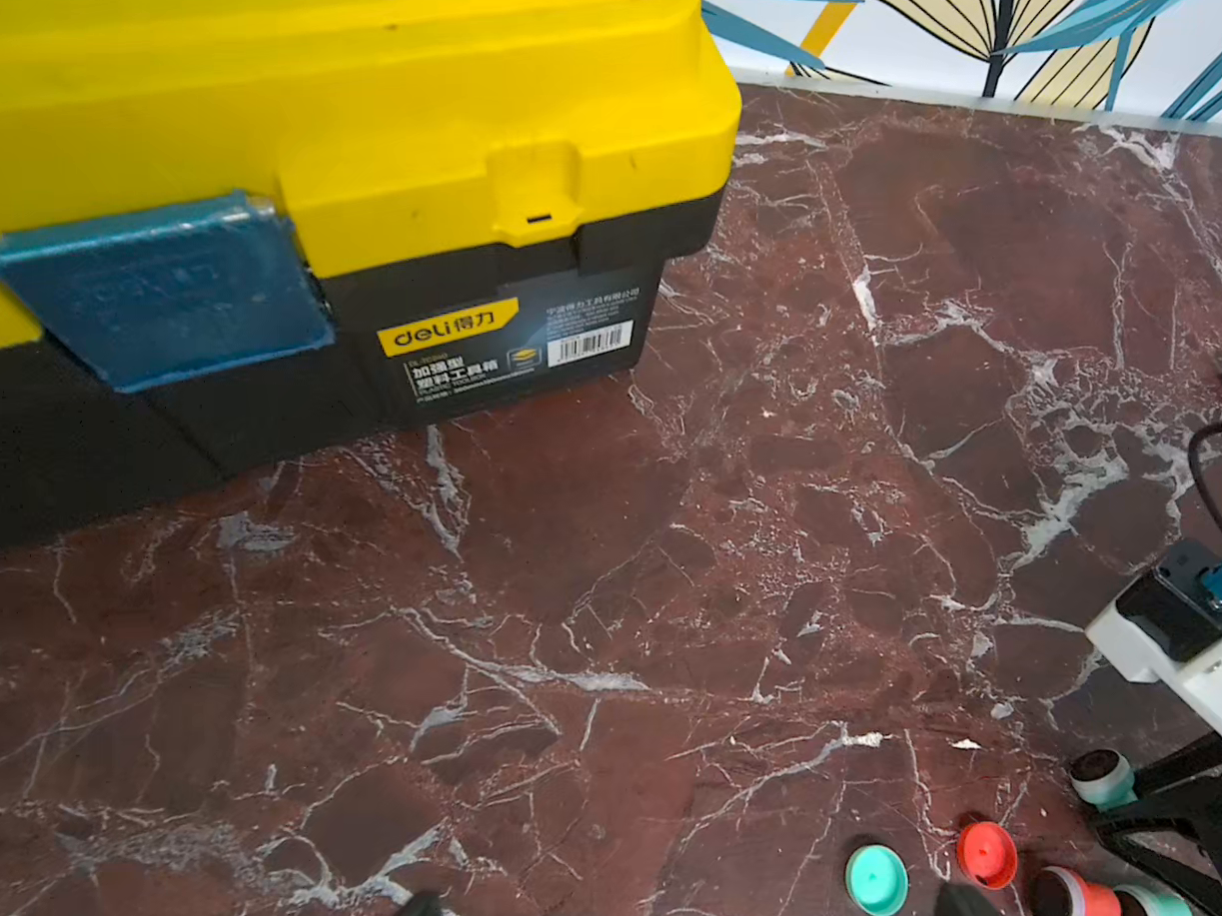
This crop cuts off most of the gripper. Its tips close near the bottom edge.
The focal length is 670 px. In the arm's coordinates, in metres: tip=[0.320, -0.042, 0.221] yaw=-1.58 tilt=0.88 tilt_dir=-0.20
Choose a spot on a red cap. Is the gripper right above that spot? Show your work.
Red cap: at (989, 858)
Going straight down, the gripper lands at: (582, 857)
Offset right in the picture ≈ 0.189 m
Offset up in the picture ≈ -0.002 m
Picture right, in the arm's axes = (cos(yaw), sin(yaw)) = (cos(-1.58), sin(-1.58)) = (-0.009, -1.000)
Picture up, in the arm's axes = (-sin(yaw), cos(yaw)) = (1.000, -0.009)
Move = offset right * picture right + offset up * picture up = 0.189 * (-0.009, -1.000) + (-0.002) * (1.000, -0.009) = (-0.004, -0.189) m
Goal = tip + move = (0.320, -0.042) + (-0.004, -0.189) = (0.316, -0.231) m
Length of the move = sqrt((-0.004)^2 + (-0.189)^2) = 0.189 m
Lined up (within 0.02 m)? 0.189 >= 0.02, so no
